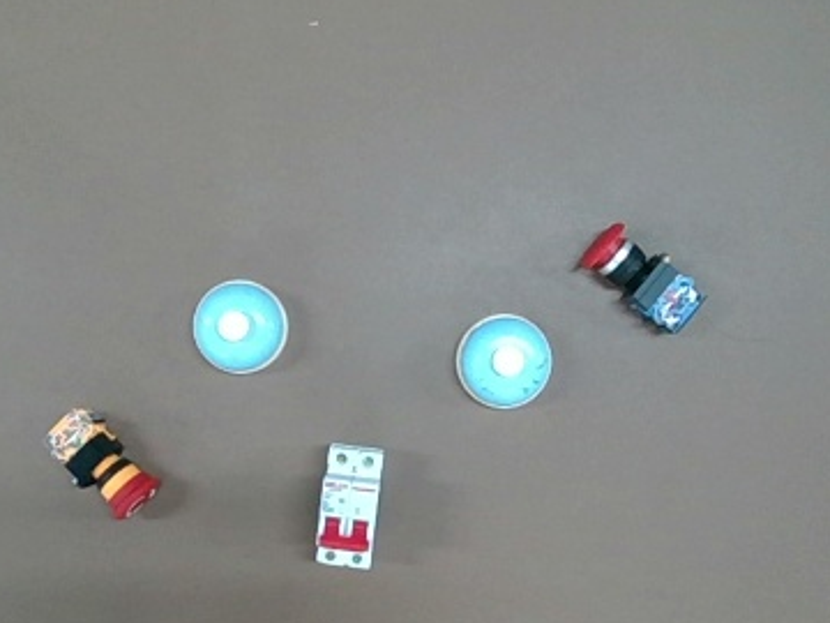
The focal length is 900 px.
How broad is the light blue dome bell near (238, 326)?
=> roughly 2.4 inches
Depth reading at the white circuit breaker?
=> roughly 22.4 inches
Let me know the depth of the light blue dome bell near (238, 326).
=> roughly 22.9 inches
